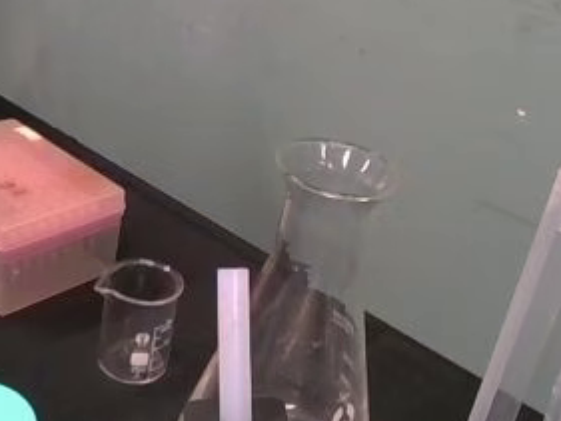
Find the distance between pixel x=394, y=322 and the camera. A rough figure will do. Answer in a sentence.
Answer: The image puts pixel x=394, y=322 at a depth of 0.82 m.
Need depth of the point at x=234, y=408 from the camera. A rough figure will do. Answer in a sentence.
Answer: The range from the camera to the point at x=234, y=408 is 0.16 m.
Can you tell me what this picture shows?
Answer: It shows some clear lab glassware and a pinkish box on a black surface in front of a plain grey-green wall.
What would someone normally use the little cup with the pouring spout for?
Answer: Holding, mixing and pouring liquids
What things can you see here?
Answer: Beaker, conical flask, pinkish plastic box, pale strips
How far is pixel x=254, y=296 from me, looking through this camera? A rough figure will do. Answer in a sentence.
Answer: Along the camera's viewing axis, pixel x=254, y=296 is 0.31 m out.
